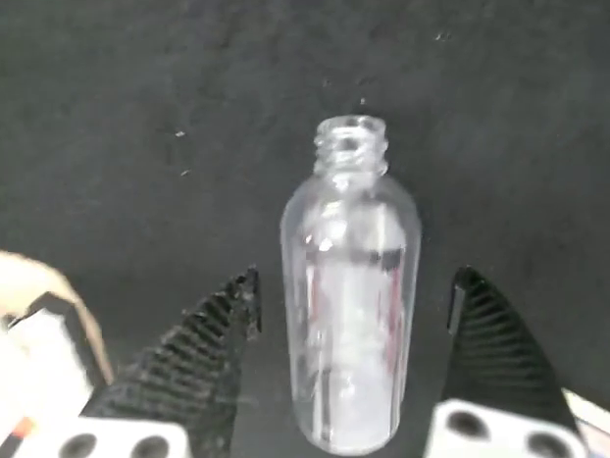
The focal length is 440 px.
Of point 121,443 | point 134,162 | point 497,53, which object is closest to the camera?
point 121,443

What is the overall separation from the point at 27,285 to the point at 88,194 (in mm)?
59

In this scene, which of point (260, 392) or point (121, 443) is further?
point (260, 392)

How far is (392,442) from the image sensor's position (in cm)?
21.0

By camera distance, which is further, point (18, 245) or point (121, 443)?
point (18, 245)

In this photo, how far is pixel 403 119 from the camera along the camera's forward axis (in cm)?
13.7

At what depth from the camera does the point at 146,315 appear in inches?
7.43

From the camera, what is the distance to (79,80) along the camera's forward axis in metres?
0.143

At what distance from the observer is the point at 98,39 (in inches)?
5.35

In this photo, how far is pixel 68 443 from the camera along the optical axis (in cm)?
7.4

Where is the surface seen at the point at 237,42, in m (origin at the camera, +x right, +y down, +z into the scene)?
(-0.020, -0.055, 0.132)

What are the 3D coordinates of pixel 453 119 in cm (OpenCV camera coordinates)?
(4.5, -3.3, 13.5)

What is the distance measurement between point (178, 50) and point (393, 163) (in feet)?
0.247

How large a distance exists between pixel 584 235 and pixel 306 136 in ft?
0.319

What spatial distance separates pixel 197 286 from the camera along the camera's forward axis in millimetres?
179

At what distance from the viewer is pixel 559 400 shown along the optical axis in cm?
8.1

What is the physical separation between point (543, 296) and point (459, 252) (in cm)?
3.6

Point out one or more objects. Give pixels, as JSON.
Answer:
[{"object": "uncapped bottle", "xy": [350, 298]}]
